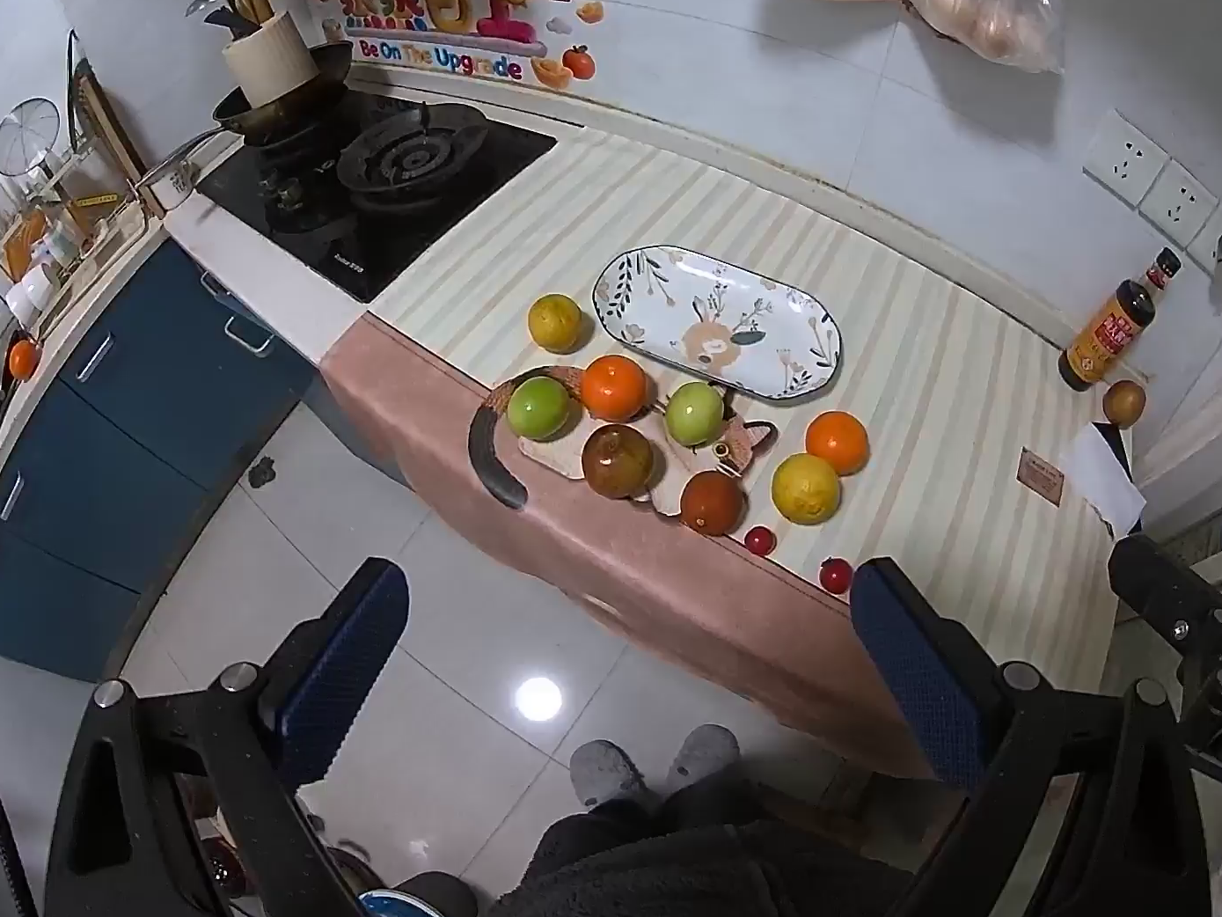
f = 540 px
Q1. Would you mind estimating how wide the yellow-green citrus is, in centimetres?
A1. 5.8

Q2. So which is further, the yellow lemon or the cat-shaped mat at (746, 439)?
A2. cat-shaped mat

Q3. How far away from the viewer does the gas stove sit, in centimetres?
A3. 71.5

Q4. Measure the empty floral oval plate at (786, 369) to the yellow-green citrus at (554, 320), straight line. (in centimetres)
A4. 25.0

